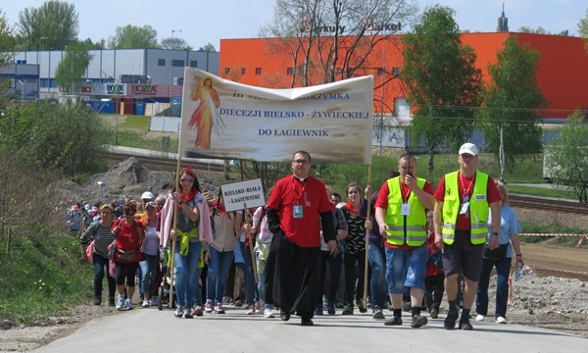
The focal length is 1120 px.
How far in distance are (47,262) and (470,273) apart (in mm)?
10881

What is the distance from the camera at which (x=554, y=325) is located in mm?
15343

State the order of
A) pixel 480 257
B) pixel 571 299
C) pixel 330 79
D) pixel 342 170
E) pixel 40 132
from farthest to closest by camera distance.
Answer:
pixel 330 79 > pixel 342 170 > pixel 40 132 > pixel 571 299 > pixel 480 257

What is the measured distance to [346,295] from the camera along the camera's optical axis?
15.8 meters

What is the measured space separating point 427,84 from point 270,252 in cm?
5978

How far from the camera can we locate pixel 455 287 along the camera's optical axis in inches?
509

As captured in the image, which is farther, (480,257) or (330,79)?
(330,79)

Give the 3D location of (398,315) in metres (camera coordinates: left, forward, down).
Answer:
(-1.26, 13.48, 1.67)

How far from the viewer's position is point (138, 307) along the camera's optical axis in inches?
664

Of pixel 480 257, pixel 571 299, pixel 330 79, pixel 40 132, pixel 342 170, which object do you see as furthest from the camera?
pixel 330 79

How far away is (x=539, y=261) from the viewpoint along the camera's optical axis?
111 ft

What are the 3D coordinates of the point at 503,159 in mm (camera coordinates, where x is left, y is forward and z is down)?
(-11758, 62955, -964)

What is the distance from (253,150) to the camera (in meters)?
16.0

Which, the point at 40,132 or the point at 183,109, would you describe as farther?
the point at 40,132

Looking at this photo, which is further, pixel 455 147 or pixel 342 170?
pixel 455 147

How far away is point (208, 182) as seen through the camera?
159ft

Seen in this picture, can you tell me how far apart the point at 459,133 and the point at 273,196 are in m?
57.0

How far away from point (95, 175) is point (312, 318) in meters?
41.3

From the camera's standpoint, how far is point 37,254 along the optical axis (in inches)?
856

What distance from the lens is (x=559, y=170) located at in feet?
176

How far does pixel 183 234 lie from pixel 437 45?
5763cm

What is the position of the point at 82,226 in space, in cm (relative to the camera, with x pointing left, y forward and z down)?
(548, 2910, 131)

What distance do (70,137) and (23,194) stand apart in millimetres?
32260
